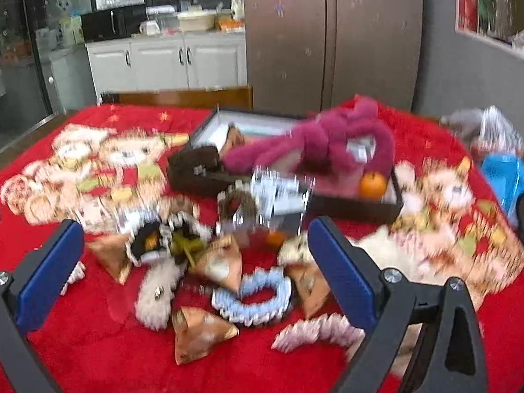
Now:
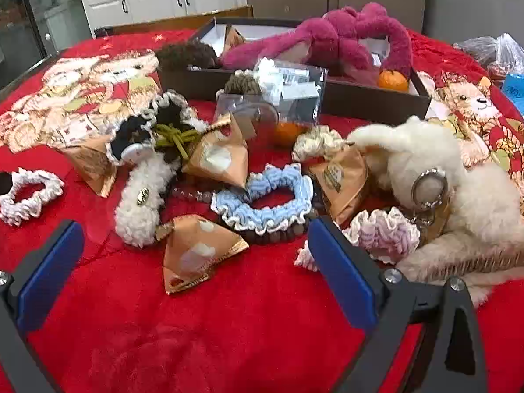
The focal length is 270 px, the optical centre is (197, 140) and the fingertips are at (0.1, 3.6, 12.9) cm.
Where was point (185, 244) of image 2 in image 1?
[194, 334]
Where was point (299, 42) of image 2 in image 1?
[293, 149]
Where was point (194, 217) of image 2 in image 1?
[199, 311]
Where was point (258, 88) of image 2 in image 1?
[254, 204]
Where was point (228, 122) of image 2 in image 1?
[228, 241]
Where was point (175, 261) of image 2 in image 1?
[185, 344]
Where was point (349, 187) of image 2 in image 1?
[318, 291]
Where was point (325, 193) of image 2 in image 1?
[299, 294]
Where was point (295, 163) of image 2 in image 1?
[279, 267]
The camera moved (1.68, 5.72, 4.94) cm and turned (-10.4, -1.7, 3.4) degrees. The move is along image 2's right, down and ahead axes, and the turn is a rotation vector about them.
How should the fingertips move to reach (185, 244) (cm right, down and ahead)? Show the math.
Match in image 1: (194, 334)
Lens distortion: too large to triangulate
Depth by eye ≈ 13.6 cm
Right of the camera ≈ -0.6 cm
Down from the camera ≈ 5.5 cm
From the fingertips = (right, down, depth) - fingertips = (-0.6, 5.5, 13.6) - (0.1, 3.6, 12.9) = (-0.7, 1.9, 0.7) cm
If I closed now, would that point be between the fingertips? no
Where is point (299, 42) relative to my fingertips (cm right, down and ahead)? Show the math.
Match in image 1: (293, 149)
Lens distortion: too large to triangulate
Depth by eye ≈ 28.1 cm
Right of the camera ≈ 11.8 cm
Down from the camera ≈ -11.3 cm
From the fingertips = (right, down, depth) - fingertips = (11.8, -11.3, 28.1) - (0.1, 3.6, 12.9) = (11.7, -14.9, 15.2) cm
If I closed now, would that point be between the fingertips? no
